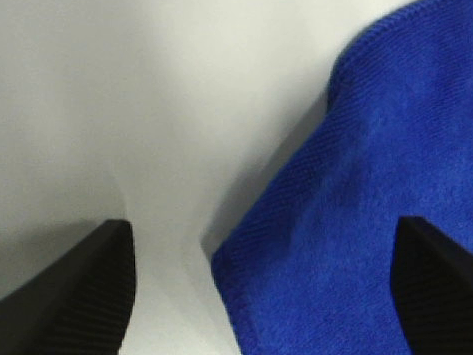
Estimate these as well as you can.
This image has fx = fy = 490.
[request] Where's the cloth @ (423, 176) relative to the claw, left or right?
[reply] right
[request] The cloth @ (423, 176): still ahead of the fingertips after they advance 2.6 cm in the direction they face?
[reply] yes
